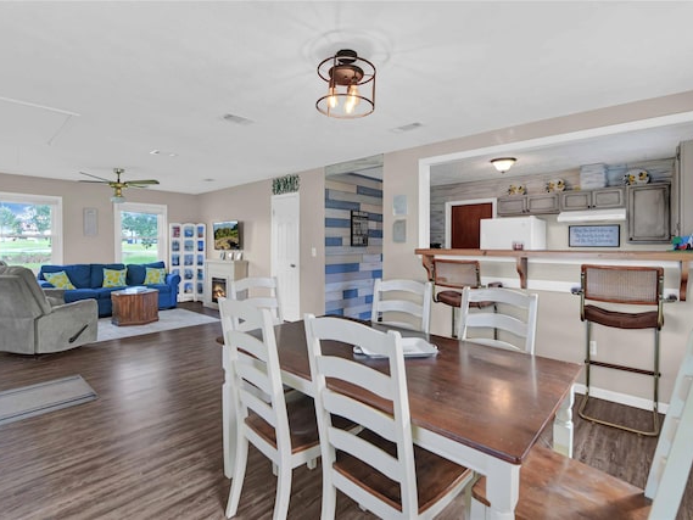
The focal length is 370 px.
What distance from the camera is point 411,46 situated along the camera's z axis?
7.14 feet

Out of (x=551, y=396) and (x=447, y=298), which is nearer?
(x=551, y=396)

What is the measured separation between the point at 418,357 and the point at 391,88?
1.97m

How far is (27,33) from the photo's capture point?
1986 millimetres

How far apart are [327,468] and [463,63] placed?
7.91ft

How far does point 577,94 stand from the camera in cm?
290

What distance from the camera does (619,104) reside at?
3106 mm

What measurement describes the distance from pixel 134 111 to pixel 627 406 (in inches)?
190

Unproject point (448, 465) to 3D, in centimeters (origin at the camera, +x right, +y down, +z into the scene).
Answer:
(39, 79, 144)

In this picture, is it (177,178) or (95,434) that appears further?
(177,178)

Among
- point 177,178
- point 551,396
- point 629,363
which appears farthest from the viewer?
point 177,178

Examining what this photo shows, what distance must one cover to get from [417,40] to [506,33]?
475mm

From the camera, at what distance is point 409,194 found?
4.42 metres

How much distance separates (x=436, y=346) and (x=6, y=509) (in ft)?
7.57

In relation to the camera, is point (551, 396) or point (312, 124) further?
point (312, 124)

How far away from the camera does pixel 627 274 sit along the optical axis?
2.77m

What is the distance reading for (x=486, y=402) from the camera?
4.41 feet

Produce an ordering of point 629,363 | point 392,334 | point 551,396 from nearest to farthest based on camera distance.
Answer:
point 392,334 < point 551,396 < point 629,363

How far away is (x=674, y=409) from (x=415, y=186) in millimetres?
3415

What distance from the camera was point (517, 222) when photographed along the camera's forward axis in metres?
5.25

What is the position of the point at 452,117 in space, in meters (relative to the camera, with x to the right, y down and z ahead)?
(0.95, -1.28, 3.39)

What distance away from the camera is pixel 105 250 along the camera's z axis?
7.11 m

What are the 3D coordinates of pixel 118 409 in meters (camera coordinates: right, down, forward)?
(-1.80, 1.18, 2.88)
